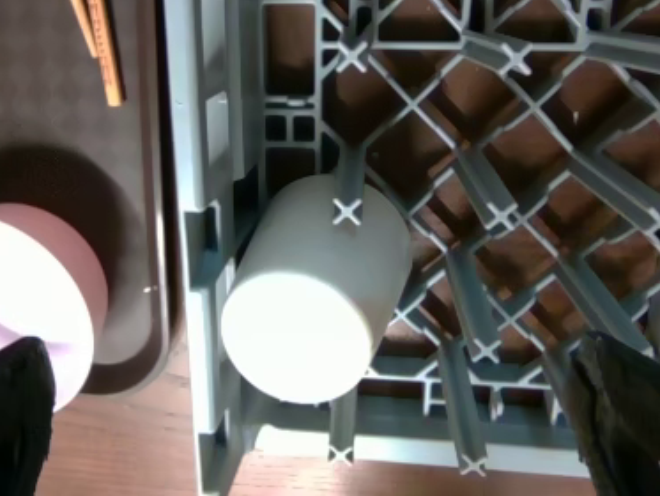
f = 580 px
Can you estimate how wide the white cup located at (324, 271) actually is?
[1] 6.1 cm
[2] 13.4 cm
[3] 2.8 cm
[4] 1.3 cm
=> [1]
